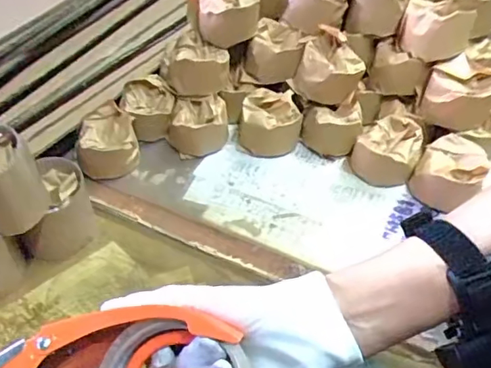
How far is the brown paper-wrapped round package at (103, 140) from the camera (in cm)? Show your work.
Endpoints: (108, 101), (108, 180)
Actual size ≈ 9.8 cm
Size in pixels = 180 - 101 = 79 px
Focal length ≈ 510 px
Depth = focal length × actual size / size in pixels = 510 × 9.8 / 79 = 63.3 cm
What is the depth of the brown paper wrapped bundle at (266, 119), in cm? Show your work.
Endpoints: (268, 89), (268, 158)
Actual size ≈ 8.9 cm
Size in pixels = 158 - 89 = 69 px
Depth = focal length × actual size / size in pixels = 510 × 8.9 / 69 = 65.8 cm
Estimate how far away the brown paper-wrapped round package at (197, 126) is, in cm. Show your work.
Endpoints: (197, 98), (197, 158)
Actual size ≈ 7.7 cm
Size in pixels = 158 - 98 = 60 px
Depth = focal length × actual size / size in pixels = 510 × 7.7 / 60 = 65.5 cm
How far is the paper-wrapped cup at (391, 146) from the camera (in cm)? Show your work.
Endpoints: (351, 150), (423, 150)
Actual size ≈ 8.6 cm
Size in pixels = 423 - 351 = 72 px
Depth = focal length × actual size / size in pixels = 510 × 8.6 / 72 = 60.9 cm
